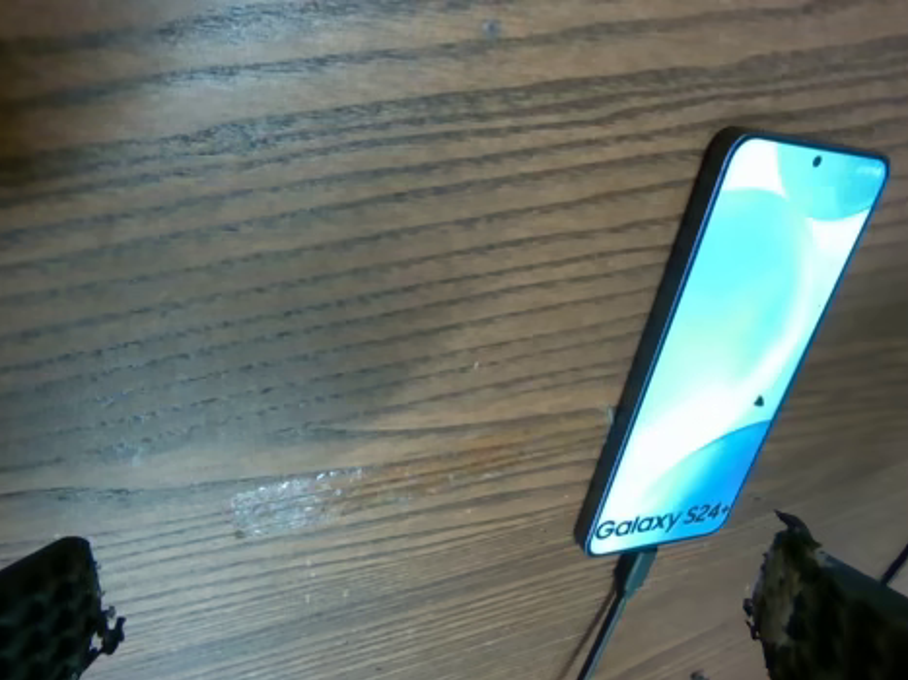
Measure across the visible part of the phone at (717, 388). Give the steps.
Actual size ≈ 15.5 cm
Opposite edges: (663, 543), (805, 140)
Apparent size = √((805 − 663)² + (543 − 140)²) = 427 px
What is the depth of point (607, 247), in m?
0.18
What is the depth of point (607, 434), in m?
0.22
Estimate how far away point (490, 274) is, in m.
0.17
